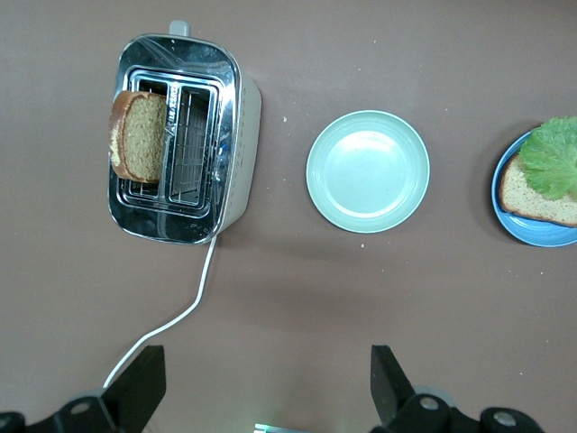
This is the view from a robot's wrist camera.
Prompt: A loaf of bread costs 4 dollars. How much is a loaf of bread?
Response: 4 dollars

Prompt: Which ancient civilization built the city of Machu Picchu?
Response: The Inca

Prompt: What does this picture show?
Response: It shows a top-down view of a toaster with bread in it, an empty plate, and a plate with bread and a green leaf, with a gripper at the bottom edge.

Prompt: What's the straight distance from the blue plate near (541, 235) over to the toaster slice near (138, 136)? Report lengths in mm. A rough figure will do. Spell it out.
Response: six hundred twenty-seven millimetres

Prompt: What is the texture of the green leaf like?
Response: Ruffled and crinkly

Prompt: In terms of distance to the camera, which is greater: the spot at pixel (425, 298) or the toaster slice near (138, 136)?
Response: the spot at pixel (425, 298)

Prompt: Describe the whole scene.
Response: A toaster with a slice of bread in one slot sits on a plain brownish-grey surface, with a white cord trailing from it. To its right are an empty pale turquoise plate and a blue plate holding bread topped with a green leaf. Two dark gripper fingers reach in from the bottom edge.

